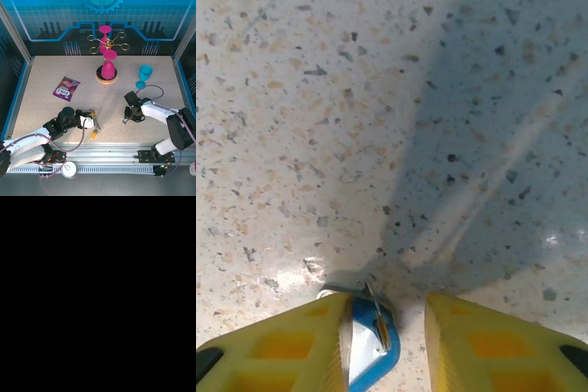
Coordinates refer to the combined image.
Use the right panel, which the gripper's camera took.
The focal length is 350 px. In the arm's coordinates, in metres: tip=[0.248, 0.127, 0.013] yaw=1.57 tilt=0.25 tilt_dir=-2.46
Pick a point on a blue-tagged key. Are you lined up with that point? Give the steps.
Blue-tagged key: pixel (368, 348)
Spot straight below the gripper: (390, 301)
Offset right in the image ~ -0.007 m
Offset up in the image ~ -0.015 m
Image right, in the arm's axes = (cos(yaw), sin(yaw)) = (cos(1.57), sin(1.57)) = (0.001, 1.000)
Image up, in the arm's axes = (-sin(yaw), cos(yaw)) = (-1.000, 0.001)
Move = offset right * image right + offset up * image up = -0.007 * (0.001, 1.000) + (-0.015) * (-1.000, 0.001) = (0.015, -0.007) m
New position = tip + move = (0.248, 0.127) + (0.015, -0.007) = (0.263, 0.120) m
Length of the move = sqrt(0.015**2 + (-0.007)**2) = 0.017 m
Lined up (within 0.02 m)? 0.017 < 0.02, so yes
